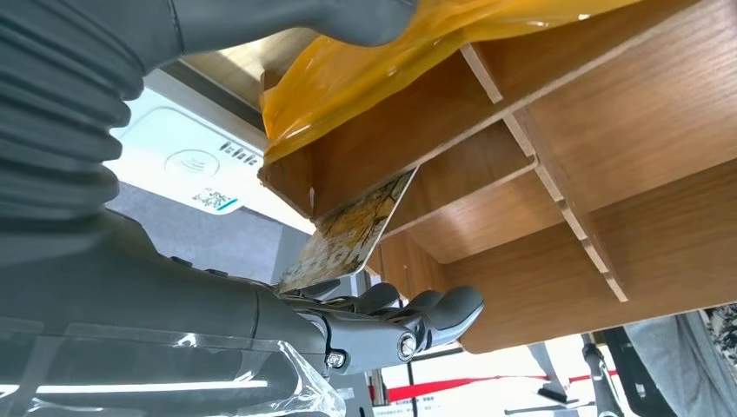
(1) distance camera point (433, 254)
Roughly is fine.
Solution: 0.26 meters
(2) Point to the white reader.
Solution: (186, 158)
